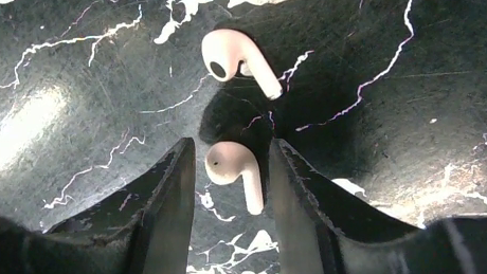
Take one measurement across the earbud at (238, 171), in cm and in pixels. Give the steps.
Actual size ≈ 2.5 cm
Edge pixels: (211, 149), (262, 191)
Size in pixels = √((262 - 211)² + (191 - 149)²) = 66 px
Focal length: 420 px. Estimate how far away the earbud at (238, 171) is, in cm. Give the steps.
Distance from the camera = focal length · actual size / size in pixels = 420 · 2.5 / 66 = 15.9 cm
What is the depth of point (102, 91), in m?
0.166
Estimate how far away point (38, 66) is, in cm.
17.2
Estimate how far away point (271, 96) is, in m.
0.144
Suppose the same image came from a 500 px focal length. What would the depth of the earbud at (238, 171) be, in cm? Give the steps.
Distance from the camera = focal length · actual size / size in pixels = 500 · 2.5 / 66 = 18.9 cm
